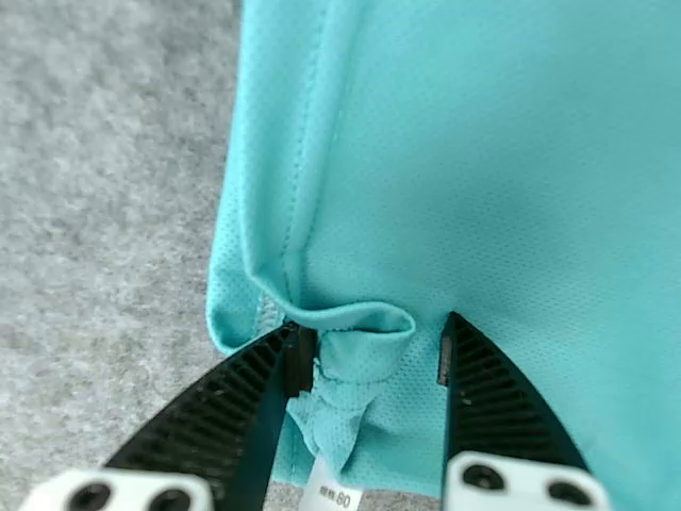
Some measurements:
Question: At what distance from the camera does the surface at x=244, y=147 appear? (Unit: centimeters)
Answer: ~9.1 cm

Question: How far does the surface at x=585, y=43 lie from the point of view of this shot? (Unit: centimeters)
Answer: ~8.5 cm

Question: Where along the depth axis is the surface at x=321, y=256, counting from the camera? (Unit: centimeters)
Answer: ~11.0 cm

